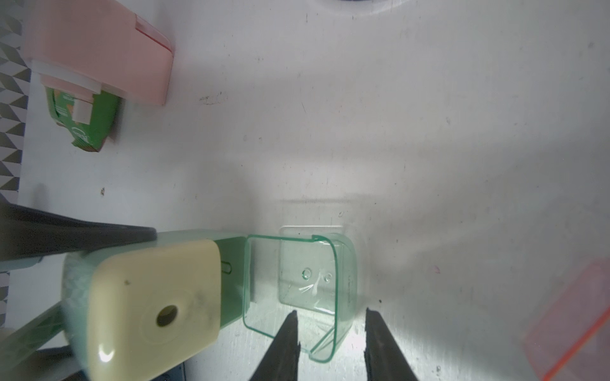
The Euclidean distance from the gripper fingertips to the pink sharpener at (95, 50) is 25 cm.
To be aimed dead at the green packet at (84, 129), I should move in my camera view up.
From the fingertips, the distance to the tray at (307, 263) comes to 5 cm.
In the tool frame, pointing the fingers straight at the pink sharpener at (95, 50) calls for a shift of 18 cm left and 11 cm up.
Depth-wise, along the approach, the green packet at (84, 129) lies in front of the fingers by 17 cm.
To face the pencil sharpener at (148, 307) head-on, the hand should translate 8 cm left and 0 cm up.
